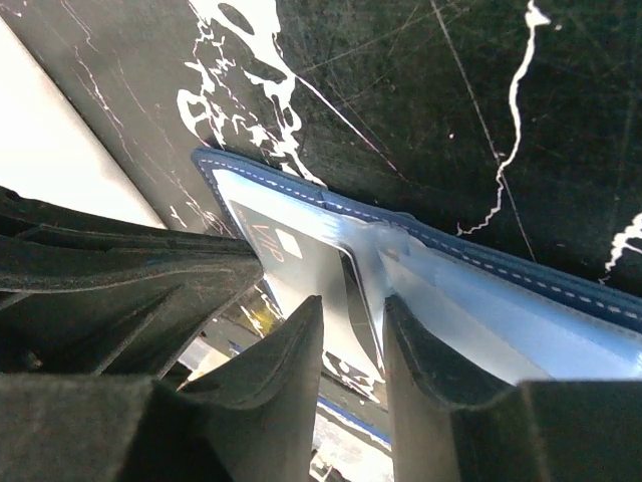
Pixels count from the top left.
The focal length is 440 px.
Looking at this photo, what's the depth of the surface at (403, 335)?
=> Roughly 10.0 centimetres from the viewpoint.
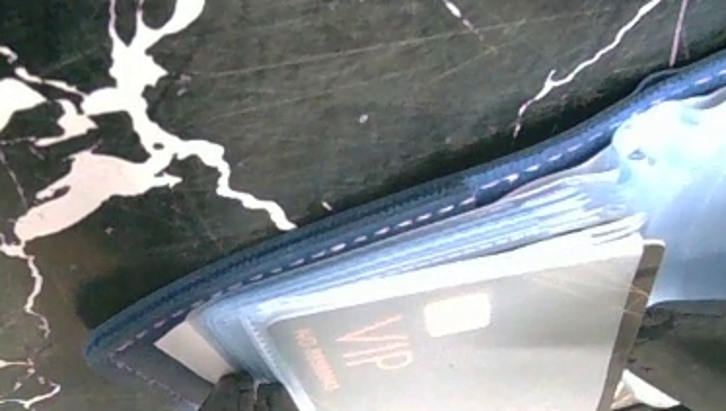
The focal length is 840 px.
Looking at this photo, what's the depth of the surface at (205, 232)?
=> Roughly 10.5 centimetres from the viewpoint.
